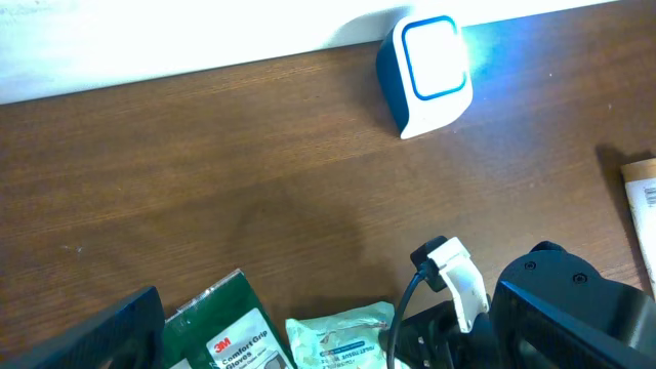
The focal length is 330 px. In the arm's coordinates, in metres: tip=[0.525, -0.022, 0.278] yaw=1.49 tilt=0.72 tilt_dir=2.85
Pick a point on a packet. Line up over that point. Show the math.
Packet: at (219, 333)
Where the gripper would land: (280, 275)
Offset right in the picture ≈ -0.059 m
Offset up in the picture ≈ -0.057 m
Picture right, in the arm's axes = (cos(yaw), sin(yaw)) = (cos(1.49), sin(1.49)) = (0.081, 0.997)
Picture up, in the arm's axes = (-sin(yaw), cos(yaw)) = (-0.997, 0.081)
Move = offset right × picture right + offset up × picture up = -0.059 × (0.081, 0.997) + (-0.057) × (-0.997, 0.081) = (0.052, -0.063) m
New position = tip + move = (0.525, -0.022) + (0.052, -0.063) = (0.577, -0.085) m
Length of the move = √(0.052² + (-0.063)²) = 0.082 m
Lined up already (within 0.02 m)? 0.082 ≥ 0.02, so no
